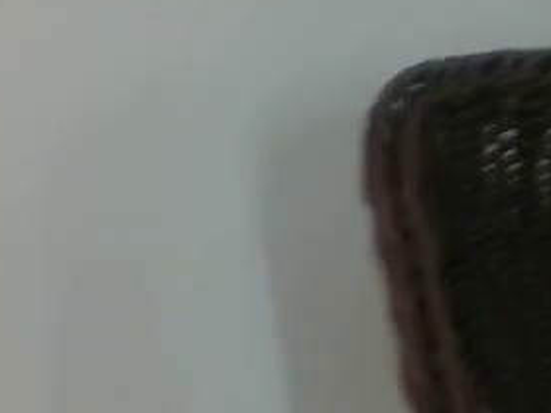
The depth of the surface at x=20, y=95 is 43.1 centimetres.
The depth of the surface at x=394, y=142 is 35.1 centimetres.
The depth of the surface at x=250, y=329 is 39.4 centimetres.
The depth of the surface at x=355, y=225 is 41.8 centimetres.
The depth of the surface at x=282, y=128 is 43.5 centimetres.
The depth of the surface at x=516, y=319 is 38.6 centimetres.
